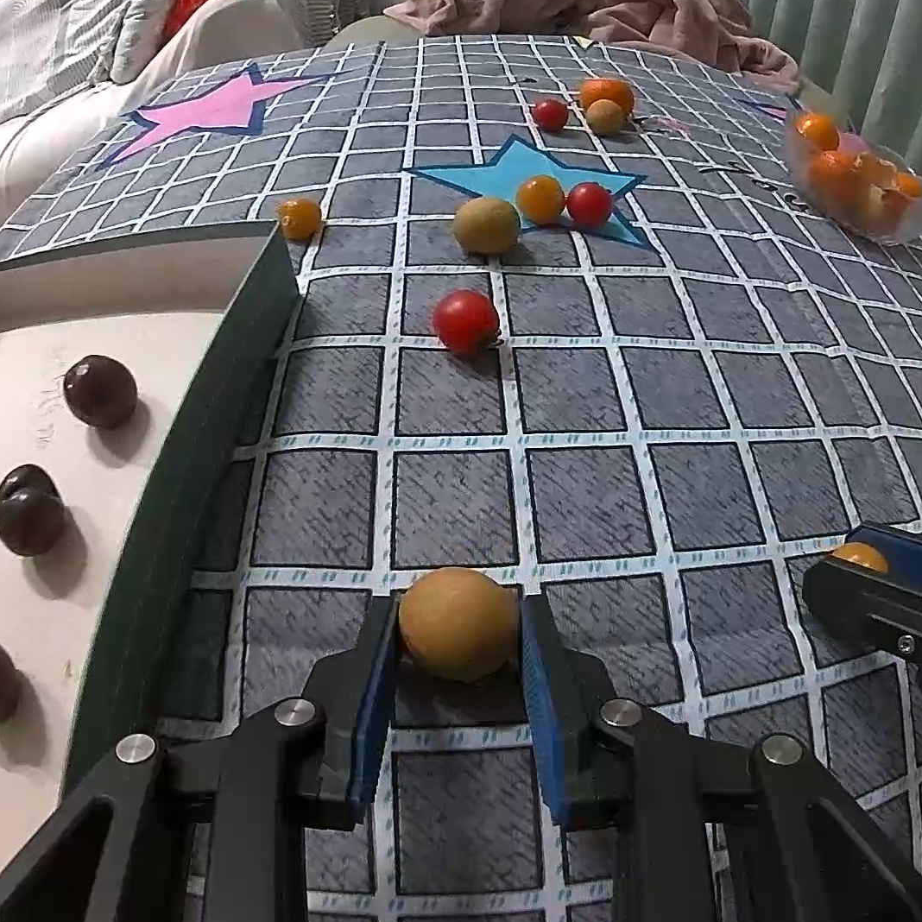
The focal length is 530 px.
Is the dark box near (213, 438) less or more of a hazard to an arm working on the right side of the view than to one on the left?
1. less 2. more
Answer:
1. less
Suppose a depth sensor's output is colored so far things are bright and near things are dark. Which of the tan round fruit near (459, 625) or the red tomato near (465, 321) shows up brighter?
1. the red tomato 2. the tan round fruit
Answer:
1. the red tomato
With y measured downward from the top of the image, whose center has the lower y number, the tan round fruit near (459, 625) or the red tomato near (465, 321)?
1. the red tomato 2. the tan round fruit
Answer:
1. the red tomato
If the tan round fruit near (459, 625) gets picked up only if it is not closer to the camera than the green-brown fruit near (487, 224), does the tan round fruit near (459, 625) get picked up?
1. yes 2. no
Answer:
2. no
